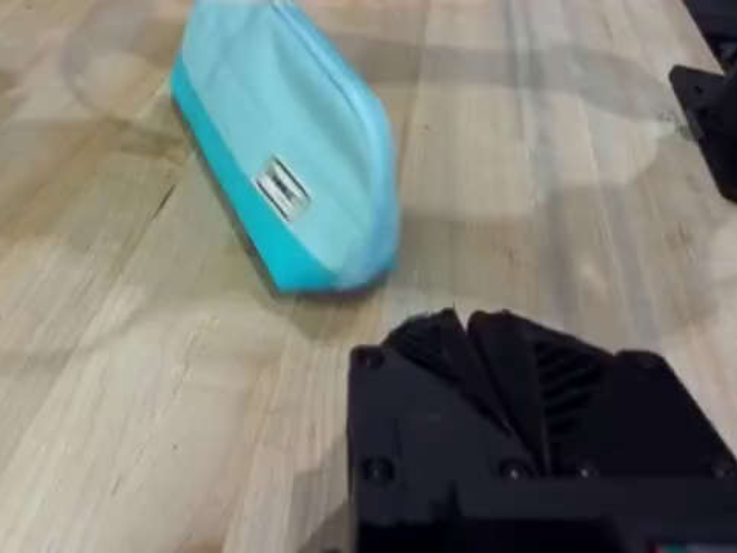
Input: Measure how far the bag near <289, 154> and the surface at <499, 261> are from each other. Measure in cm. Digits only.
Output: 14.8
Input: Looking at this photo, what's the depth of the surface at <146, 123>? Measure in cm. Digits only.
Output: 36.5
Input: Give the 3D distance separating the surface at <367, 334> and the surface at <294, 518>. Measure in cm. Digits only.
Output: 9.9
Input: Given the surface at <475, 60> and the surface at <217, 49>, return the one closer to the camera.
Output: surface at <217, 49>
